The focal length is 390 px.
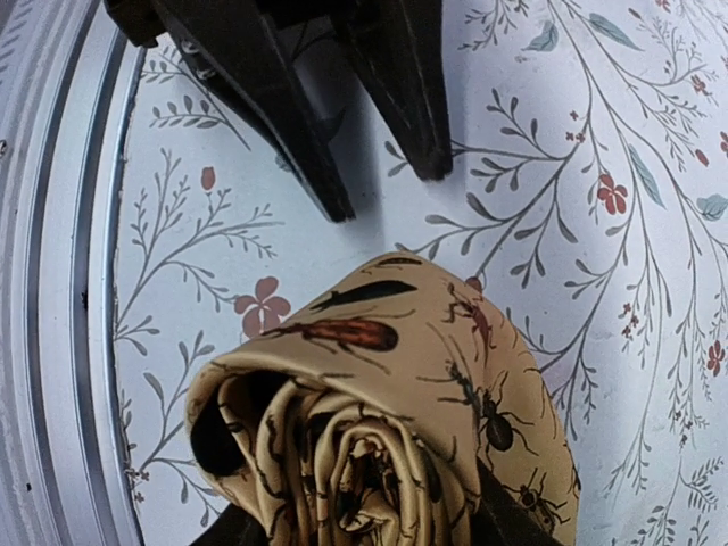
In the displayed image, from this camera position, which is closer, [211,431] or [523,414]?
[211,431]

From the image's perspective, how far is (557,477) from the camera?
9.1 cm

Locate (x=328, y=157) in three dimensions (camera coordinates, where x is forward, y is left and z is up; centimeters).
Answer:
(9.2, 0.9, 2.8)

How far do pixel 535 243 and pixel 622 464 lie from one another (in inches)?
3.64

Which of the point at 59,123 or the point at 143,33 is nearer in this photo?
the point at 143,33

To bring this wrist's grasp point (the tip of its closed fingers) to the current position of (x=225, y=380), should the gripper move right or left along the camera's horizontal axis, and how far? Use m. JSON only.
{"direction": "left", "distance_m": 0.024}

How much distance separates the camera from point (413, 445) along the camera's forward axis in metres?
0.054

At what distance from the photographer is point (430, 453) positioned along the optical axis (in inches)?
2.15

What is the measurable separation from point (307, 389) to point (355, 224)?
73 millimetres

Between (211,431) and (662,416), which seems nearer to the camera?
(211,431)

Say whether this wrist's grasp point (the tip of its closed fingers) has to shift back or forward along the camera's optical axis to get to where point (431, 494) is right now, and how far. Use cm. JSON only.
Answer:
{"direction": "back", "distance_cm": 3.8}

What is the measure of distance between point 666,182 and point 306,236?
146mm

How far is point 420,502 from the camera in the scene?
2.18 inches

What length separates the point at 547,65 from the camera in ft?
0.429

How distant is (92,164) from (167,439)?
0.109m

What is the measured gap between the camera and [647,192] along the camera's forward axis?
12.5 cm

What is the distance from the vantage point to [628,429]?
0.114m

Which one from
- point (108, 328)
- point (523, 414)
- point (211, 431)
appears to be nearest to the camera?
point (211, 431)

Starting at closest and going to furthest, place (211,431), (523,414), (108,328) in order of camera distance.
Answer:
(211,431) → (523,414) → (108,328)

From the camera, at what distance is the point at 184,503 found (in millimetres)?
110

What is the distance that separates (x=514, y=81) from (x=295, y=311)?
11.6cm

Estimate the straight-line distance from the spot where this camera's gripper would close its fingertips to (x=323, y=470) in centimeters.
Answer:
3.9

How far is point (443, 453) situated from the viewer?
0.177 feet

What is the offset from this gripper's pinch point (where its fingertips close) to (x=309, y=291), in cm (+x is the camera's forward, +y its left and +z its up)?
(2.6, 1.9, 4.6)

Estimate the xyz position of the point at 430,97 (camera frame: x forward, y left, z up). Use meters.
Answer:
(0.093, -0.017, 0.045)

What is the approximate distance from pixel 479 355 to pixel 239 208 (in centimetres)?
8.8

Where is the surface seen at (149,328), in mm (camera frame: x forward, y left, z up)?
(118, 74, -20)
